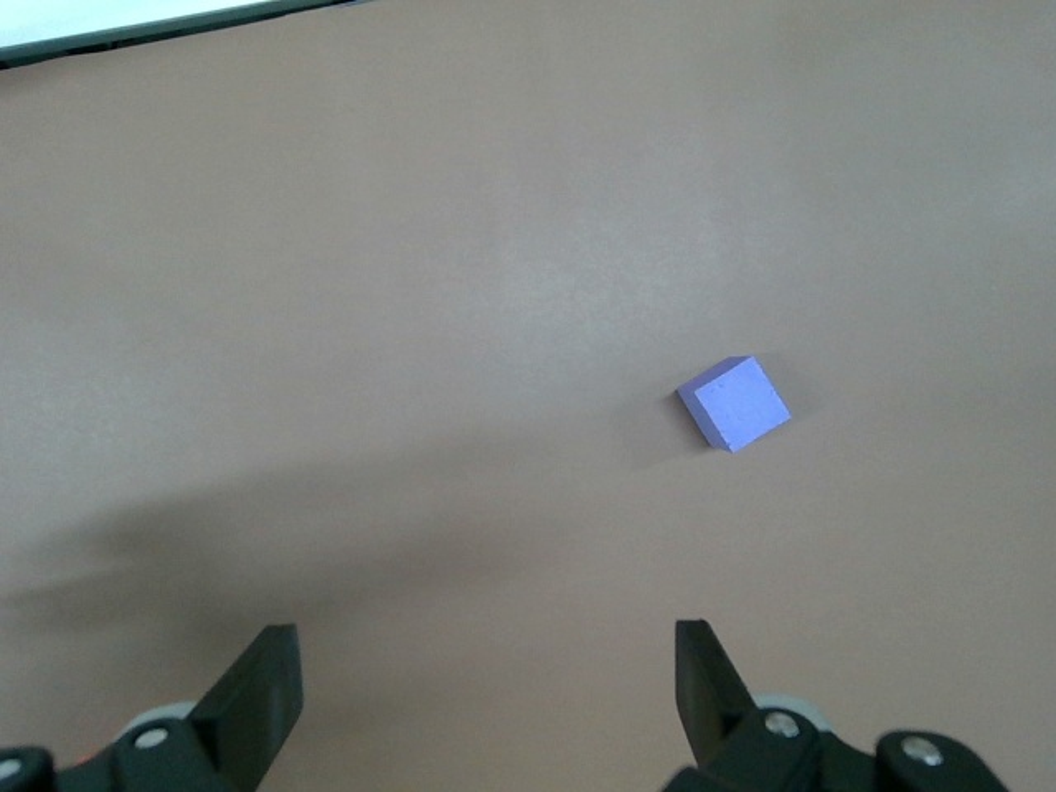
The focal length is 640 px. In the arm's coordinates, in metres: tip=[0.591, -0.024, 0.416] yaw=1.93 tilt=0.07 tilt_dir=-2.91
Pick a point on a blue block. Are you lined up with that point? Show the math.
Blue block: pixel (735, 405)
Spot straight below the gripper: (511, 442)
Gap right in the image ~ 0.186 m
Gap up in the image ~ 0.036 m
Image right, in the arm's axes = (cos(yaw), sin(yaw)) = (cos(1.93), sin(1.93)) = (-0.352, 0.936)
Image up, in the arm's axes = (-sin(yaw), cos(yaw)) = (-0.936, -0.352)
Move = gap right * image right + gap up * image up = 0.186 * (-0.352, 0.936) + 0.036 * (-0.936, -0.352) = (-0.099, 0.161) m
New position = tip + move = (0.591, -0.024) + (-0.099, 0.161) = (0.492, 0.137) m
Distance to move = sqrt((-0.099)**2 + 0.161**2) = 0.189 m
Lined up (within 0.02 m)? 0.189 >= 0.02, so no
